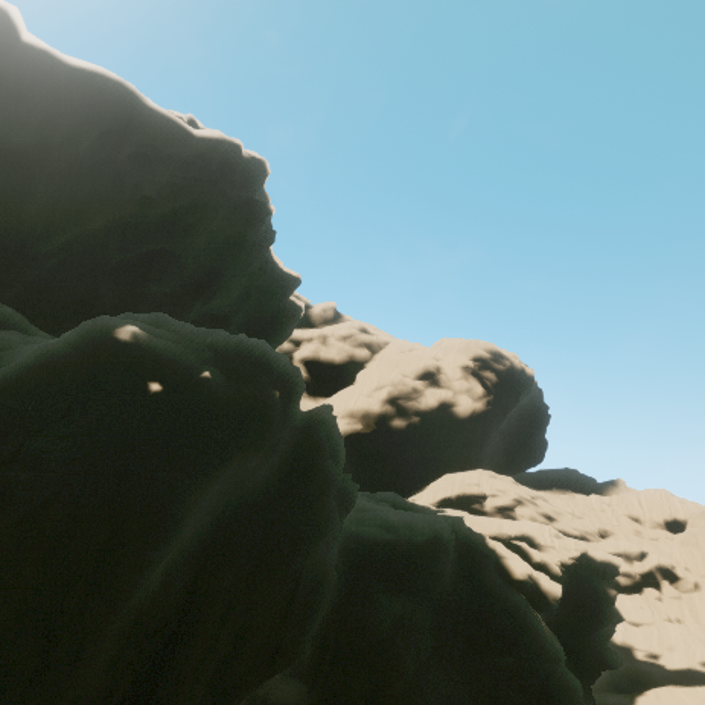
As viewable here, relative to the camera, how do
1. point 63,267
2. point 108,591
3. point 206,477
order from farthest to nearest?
point 63,267, point 206,477, point 108,591

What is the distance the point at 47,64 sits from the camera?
2660cm

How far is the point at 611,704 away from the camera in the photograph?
45.4 meters

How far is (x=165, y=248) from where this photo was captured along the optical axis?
29.0 m

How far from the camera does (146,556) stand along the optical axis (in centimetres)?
1209

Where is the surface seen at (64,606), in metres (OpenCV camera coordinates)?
(-6.26, 5.46, 10.42)

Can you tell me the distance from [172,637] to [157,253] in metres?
21.1

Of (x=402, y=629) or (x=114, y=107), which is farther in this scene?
(x=114, y=107)

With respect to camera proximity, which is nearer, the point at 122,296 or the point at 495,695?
the point at 495,695

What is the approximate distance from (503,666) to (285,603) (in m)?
13.8

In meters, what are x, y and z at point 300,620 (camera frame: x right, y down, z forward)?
(-1.73, 8.31, 15.88)

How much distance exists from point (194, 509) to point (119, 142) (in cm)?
2451

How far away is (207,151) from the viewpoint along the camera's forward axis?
34687 millimetres

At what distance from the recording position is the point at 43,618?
10024mm

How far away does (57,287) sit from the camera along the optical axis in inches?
1030

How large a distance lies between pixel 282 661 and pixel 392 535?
799 cm

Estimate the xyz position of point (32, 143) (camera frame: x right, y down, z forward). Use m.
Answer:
(-18.97, -12.37, 26.22)

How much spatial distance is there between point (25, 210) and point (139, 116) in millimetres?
9314

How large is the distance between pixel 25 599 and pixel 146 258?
848 inches

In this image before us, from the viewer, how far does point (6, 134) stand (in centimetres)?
2613

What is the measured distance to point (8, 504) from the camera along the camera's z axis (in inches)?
377

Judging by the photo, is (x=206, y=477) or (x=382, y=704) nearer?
(x=206, y=477)

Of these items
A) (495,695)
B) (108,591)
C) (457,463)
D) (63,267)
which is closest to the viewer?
(108,591)
